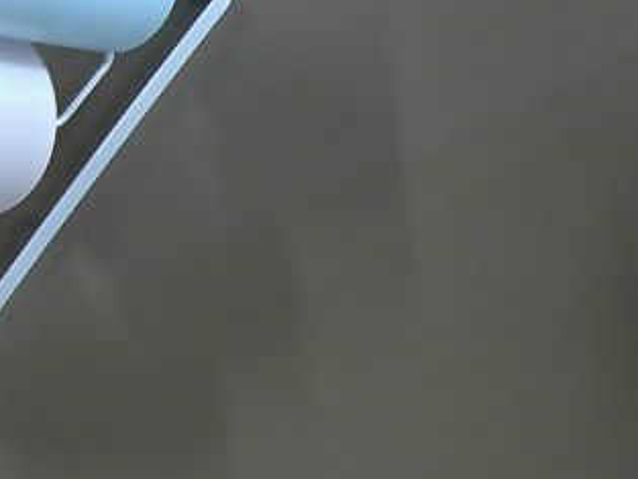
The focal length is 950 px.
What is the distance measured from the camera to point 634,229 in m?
0.421

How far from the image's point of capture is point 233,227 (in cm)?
45.3

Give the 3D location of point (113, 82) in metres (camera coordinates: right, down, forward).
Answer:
(-0.097, -0.075, 0.473)

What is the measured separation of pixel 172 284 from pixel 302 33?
0.134 meters

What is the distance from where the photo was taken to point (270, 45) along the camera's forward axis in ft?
1.525

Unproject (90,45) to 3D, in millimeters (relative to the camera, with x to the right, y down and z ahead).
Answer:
(-86, -73, 378)

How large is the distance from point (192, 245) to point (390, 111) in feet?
0.368

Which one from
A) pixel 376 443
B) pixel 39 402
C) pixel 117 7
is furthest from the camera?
pixel 39 402

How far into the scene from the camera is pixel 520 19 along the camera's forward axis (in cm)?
44.6

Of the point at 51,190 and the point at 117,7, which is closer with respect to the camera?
the point at 117,7

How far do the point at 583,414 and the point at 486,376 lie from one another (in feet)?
0.154

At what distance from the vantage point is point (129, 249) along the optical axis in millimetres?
460

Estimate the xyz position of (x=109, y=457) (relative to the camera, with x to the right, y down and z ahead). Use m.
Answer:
(-0.096, 0.101, 0.445)

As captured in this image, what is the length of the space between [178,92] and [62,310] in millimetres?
117

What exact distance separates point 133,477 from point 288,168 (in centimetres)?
16.0

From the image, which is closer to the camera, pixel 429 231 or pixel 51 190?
pixel 429 231

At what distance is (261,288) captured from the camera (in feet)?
1.463

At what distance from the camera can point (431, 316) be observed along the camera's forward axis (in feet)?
1.411

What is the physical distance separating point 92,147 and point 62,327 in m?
0.086

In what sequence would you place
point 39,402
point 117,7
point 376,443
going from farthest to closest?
point 39,402 > point 376,443 > point 117,7

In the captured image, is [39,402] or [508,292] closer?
[508,292]

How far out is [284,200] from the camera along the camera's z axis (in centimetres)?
45.1

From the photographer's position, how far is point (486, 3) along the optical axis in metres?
0.450
